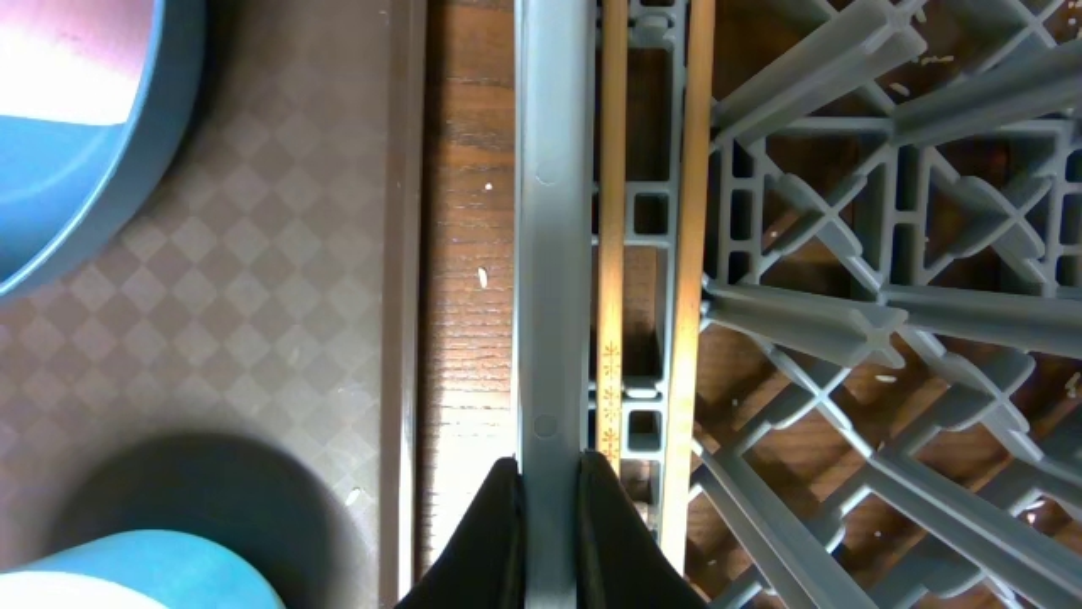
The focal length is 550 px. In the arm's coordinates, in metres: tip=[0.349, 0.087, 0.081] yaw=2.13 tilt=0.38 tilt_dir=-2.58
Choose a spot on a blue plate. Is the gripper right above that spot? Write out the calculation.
Blue plate: at (80, 171)
Spot straight below the gripper: (535, 503)
Error right in the image ~ -0.150 m
Error up in the image ~ 0.073 m
Image right, in the arm's axes = (cos(yaw), sin(yaw)) = (cos(2.13), sin(2.13)) = (-0.531, 0.848)
Image up, in the arm's axes = (-sin(yaw), cos(yaw)) = (-0.848, -0.531)
Move = error right * image right + error up * image up = -0.150 * (-0.531, 0.848) + 0.073 * (-0.848, -0.531) = (0.018, -0.166) m
Target = tip + move = (0.349, 0.087) + (0.018, -0.166) = (0.367, -0.079) m
Distance to move = sqrt(0.018**2 + (-0.166)**2) = 0.167 m
Lined up (within 0.02 m)? 0.167 >= 0.02, so no
